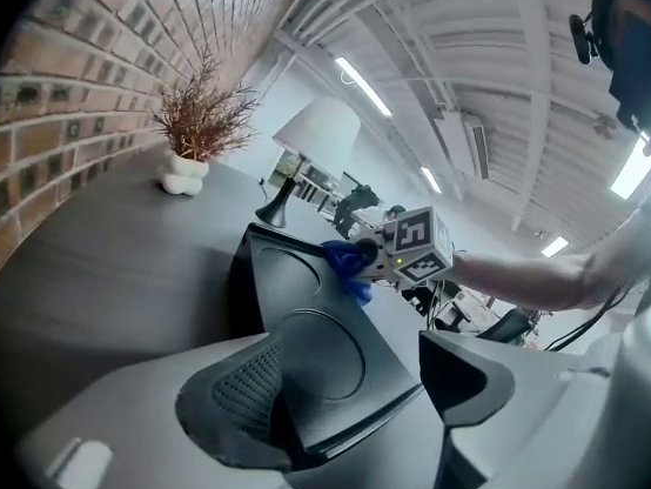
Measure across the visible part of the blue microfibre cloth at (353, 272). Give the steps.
Real size: about 13.1 cm
Edges: (333, 240), (370, 300)
Apparent size = sqrt((370 - 333)^2 + (300 - 240)^2) = 70 px
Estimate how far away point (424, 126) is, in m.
2.681
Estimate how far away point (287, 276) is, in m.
0.193
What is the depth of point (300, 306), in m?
0.159
